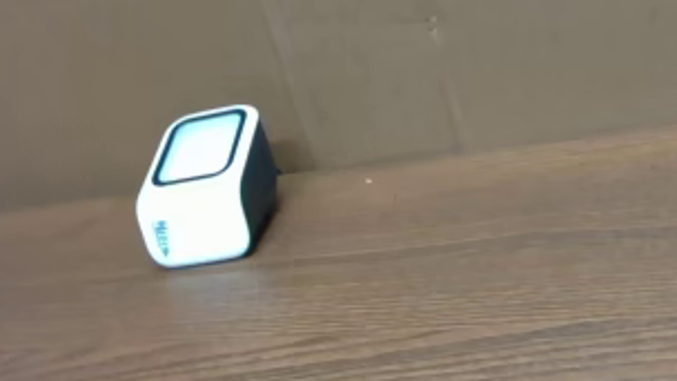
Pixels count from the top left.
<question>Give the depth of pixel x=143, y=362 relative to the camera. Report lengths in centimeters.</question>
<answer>49.0 cm.</answer>
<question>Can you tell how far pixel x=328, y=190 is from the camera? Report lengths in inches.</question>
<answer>26.0 in.</answer>
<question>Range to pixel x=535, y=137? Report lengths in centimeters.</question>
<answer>62.2 cm.</answer>
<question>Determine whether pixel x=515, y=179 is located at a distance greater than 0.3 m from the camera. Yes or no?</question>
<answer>Yes.</answer>
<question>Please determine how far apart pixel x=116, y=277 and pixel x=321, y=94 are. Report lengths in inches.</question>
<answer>9.3 in.</answer>
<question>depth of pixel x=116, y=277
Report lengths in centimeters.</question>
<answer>62.1 cm.</answer>
